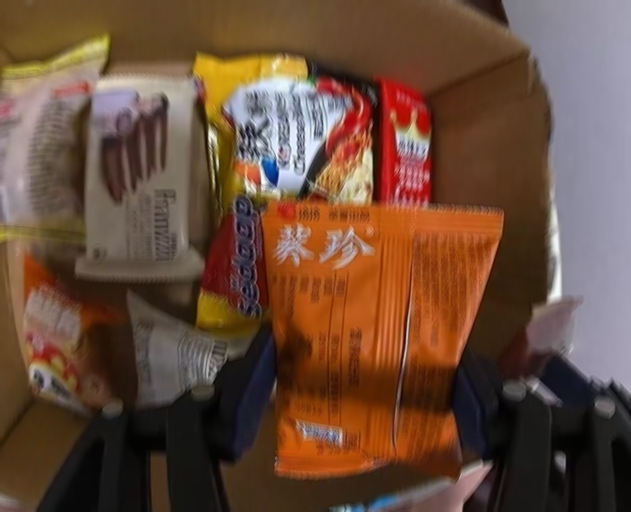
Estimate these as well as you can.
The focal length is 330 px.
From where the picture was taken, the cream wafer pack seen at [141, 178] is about 14.7 cm away.
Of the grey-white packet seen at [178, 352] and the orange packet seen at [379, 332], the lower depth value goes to the orange packet.
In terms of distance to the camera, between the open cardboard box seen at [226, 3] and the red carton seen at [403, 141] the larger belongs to the red carton.
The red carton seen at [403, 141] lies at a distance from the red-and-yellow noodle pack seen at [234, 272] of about 12.9 cm.
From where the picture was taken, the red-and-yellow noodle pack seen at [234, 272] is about 15.9 cm away.
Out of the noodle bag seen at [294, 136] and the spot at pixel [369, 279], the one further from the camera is the noodle bag seen at [294, 136].
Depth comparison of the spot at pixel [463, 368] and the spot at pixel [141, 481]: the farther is the spot at pixel [463, 368].
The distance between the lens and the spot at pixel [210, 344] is 15.7 cm.
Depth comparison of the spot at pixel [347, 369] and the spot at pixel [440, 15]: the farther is the spot at pixel [440, 15].
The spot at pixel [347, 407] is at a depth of 9.7 cm.
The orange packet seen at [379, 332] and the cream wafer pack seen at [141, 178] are 13.6 cm apart.
